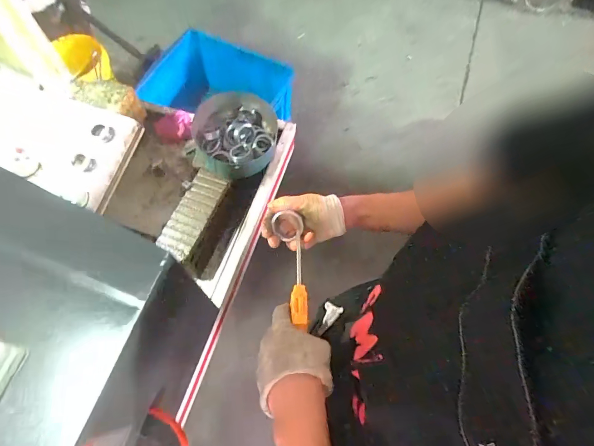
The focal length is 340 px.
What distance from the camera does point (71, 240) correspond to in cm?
30.7

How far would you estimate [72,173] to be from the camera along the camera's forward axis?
2.196 ft

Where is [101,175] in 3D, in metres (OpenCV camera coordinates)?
(-0.414, -0.101, 0.681)

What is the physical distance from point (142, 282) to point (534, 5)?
2.33m

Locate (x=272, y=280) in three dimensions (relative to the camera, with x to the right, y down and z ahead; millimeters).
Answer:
(-105, 239, 1402)

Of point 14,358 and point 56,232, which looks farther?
point 56,232

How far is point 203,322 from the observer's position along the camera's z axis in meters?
0.59

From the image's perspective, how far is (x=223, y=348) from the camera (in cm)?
135.9

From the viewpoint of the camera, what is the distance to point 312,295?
4.354 feet

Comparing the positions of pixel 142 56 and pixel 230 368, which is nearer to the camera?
pixel 230 368

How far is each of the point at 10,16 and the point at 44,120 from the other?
0.29 meters

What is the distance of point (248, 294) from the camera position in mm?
1377

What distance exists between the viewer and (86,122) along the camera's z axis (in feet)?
2.28

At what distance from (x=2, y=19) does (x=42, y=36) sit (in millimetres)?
83

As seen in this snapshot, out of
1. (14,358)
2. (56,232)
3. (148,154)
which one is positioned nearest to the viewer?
(14,358)

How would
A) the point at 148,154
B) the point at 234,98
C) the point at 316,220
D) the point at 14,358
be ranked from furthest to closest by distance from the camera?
the point at 148,154
the point at 234,98
the point at 316,220
the point at 14,358

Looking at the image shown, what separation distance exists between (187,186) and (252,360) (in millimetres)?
888

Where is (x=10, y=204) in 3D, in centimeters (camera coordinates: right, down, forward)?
(-25.2, -1.6, 27.4)

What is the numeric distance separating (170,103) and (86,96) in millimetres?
1304

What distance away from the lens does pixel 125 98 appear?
31.47 inches

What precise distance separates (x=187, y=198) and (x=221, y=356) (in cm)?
84.4

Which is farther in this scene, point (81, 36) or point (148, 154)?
point (81, 36)

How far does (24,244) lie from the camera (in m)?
0.29
